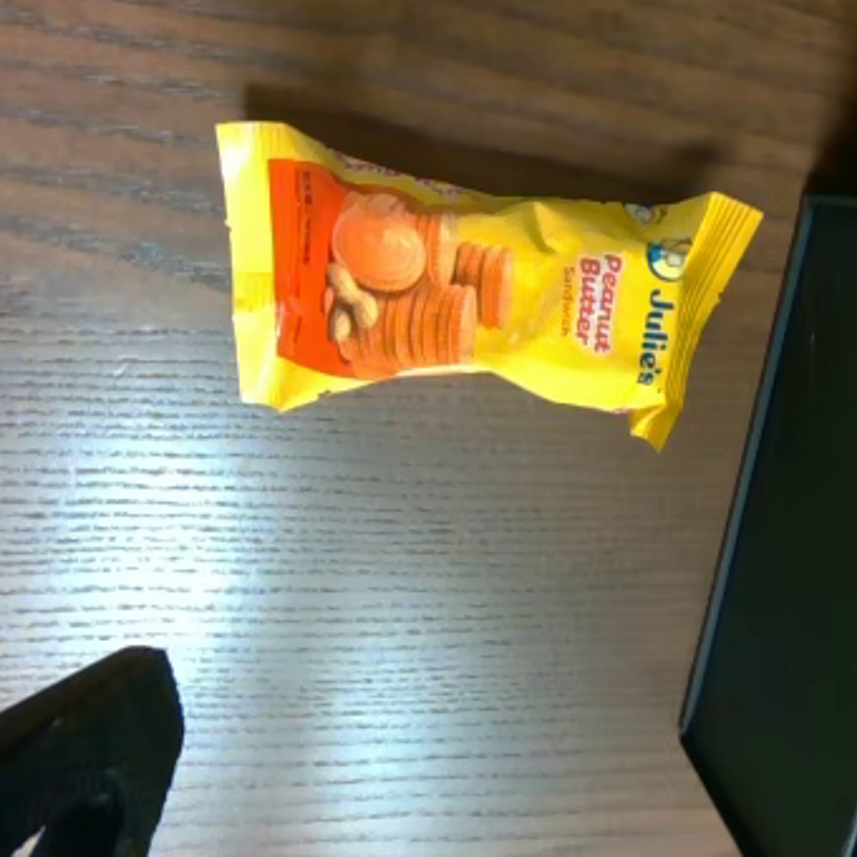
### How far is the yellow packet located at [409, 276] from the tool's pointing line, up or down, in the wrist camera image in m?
0.018 m up

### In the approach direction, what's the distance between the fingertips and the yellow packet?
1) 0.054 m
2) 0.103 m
2

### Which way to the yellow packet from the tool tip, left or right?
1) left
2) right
1

